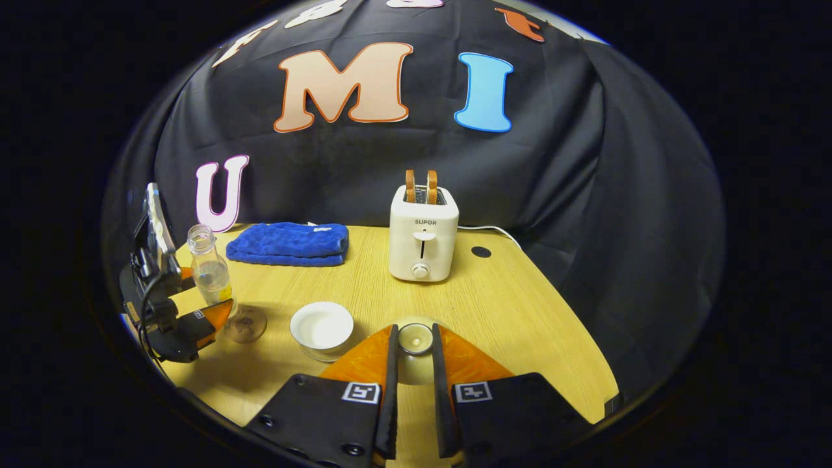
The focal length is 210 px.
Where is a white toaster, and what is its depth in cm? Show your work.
Position in the image: (423, 223)
Endpoints: (389, 230), (455, 236)
Apparent size = √((455 - 389)² + (236 - 230)²) = 66 px
True size ≈ 11.9 cm
Distance from the camera = focal length · true size / apparent size = 210 · 11.9 / 66 = 37.9 cm
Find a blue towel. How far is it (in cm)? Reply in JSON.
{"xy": [293, 244], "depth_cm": 45.8}
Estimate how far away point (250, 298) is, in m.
0.309
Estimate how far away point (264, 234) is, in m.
0.479
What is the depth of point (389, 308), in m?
0.348
